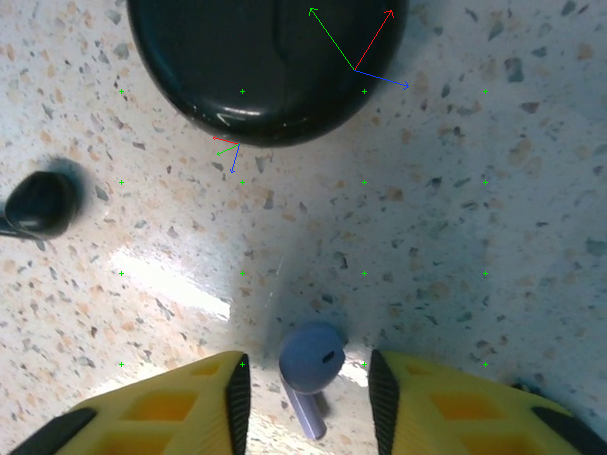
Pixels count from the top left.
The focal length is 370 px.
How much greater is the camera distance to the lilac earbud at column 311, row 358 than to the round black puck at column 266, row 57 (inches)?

1.0in

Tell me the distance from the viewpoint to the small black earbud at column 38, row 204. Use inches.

3.5in

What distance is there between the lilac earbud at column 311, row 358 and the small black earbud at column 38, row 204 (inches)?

2.9in

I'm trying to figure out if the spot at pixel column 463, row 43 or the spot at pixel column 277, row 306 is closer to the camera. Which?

the spot at pixel column 463, row 43

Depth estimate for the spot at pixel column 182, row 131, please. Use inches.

3.4in

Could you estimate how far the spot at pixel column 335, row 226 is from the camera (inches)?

3.4in

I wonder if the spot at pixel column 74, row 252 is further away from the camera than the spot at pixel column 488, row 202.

yes

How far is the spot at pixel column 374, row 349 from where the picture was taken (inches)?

3.6in

